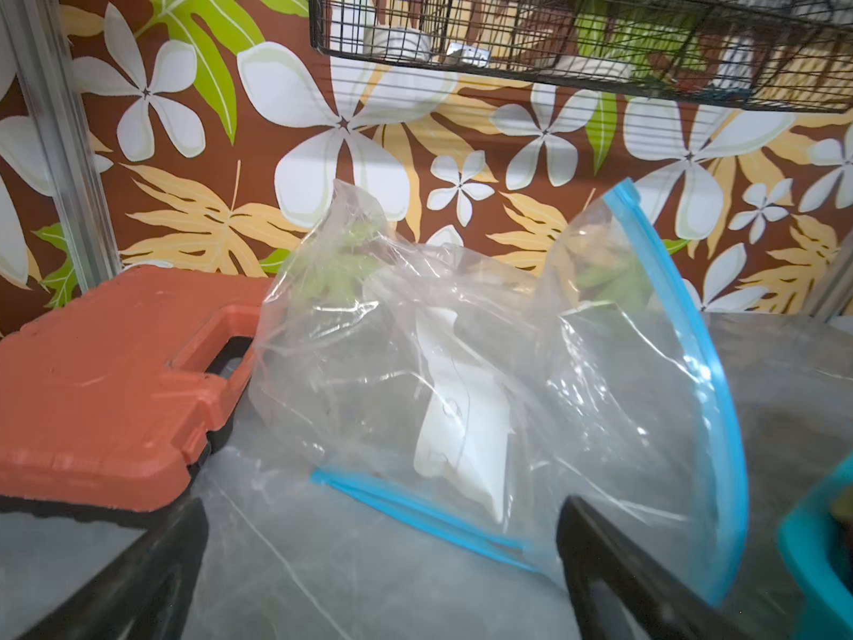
Moving straight along its axis, the tool tip reaches the level of the orange case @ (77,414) after 11.6 cm.
